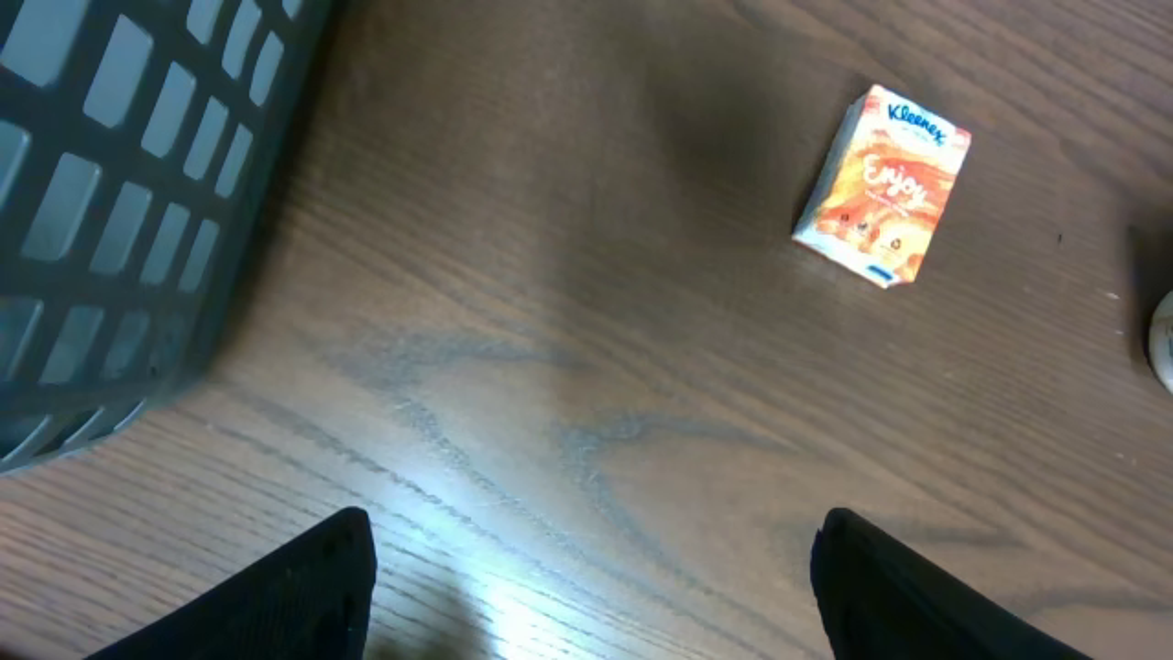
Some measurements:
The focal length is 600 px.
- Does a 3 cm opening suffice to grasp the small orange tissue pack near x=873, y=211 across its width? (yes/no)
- no
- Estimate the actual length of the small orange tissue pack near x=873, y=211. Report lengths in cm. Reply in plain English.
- End to end, the small orange tissue pack near x=873, y=211 spans about 7.5 cm.
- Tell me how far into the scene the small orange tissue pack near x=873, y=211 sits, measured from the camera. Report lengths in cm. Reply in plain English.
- The z-distance from the camera to the small orange tissue pack near x=873, y=211 is 24.8 cm.
